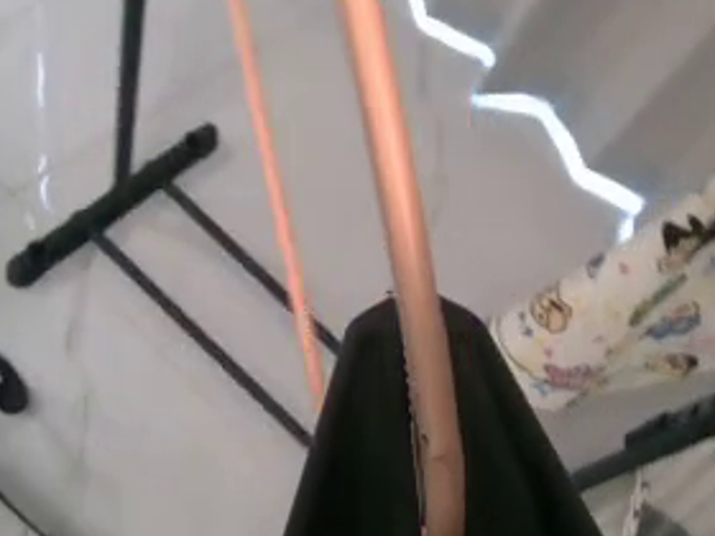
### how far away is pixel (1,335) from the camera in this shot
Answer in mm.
The estimated depth of pixel (1,335) from the camera is 1141 mm.

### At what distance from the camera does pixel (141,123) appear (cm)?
The camera sees pixel (141,123) at a depth of 135.7 cm.

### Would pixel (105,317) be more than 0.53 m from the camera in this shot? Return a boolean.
true

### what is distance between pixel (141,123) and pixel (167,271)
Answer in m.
The distance separating pixel (141,123) and pixel (167,271) is roughly 0.267 m.

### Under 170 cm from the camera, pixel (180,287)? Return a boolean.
true

